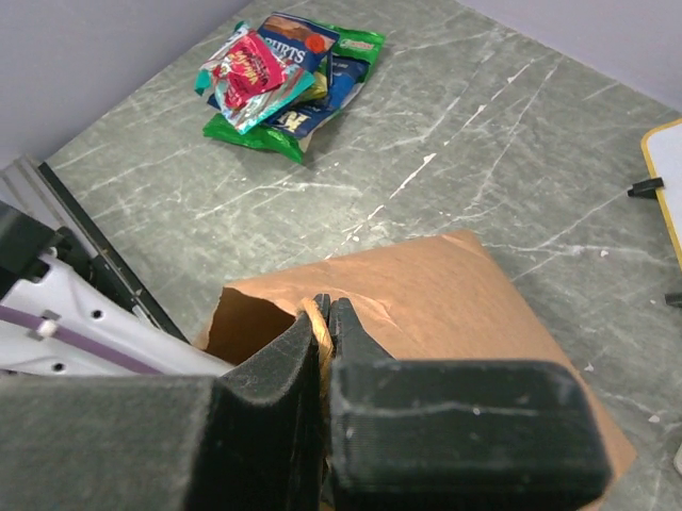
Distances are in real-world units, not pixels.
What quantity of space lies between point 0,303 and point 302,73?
0.492 m

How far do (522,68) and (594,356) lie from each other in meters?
0.444

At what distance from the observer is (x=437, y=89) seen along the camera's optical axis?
0.658 m

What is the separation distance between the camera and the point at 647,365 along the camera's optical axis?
1.528 feet

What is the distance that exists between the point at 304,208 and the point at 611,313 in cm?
41.6

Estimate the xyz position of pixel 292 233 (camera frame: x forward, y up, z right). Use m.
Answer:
(0.592, 0.027, -0.080)

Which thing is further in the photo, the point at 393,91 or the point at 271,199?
the point at 393,91

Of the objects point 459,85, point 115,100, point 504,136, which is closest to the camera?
point 504,136

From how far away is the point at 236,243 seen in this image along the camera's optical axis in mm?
599

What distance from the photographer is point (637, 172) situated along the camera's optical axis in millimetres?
557

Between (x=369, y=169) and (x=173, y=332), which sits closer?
(x=173, y=332)

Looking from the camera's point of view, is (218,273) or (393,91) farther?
(393,91)

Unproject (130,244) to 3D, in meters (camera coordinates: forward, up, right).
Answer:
(0.624, 0.012, -0.327)

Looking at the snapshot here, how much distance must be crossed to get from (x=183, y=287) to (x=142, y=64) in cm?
45.7

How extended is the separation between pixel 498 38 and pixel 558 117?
0.182 m

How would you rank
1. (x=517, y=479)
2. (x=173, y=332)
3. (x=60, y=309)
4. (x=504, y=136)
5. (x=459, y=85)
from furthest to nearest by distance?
(x=459, y=85), (x=504, y=136), (x=173, y=332), (x=60, y=309), (x=517, y=479)

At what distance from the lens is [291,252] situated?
1.903 ft

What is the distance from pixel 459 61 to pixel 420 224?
30.3 cm

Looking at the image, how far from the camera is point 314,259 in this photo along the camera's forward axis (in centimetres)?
57.2

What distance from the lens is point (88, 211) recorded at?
66.0 centimetres

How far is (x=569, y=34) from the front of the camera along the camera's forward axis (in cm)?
63.1

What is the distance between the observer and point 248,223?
23.97 inches

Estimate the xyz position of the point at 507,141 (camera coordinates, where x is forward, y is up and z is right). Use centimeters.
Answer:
(60.5, 16.2, 23.0)
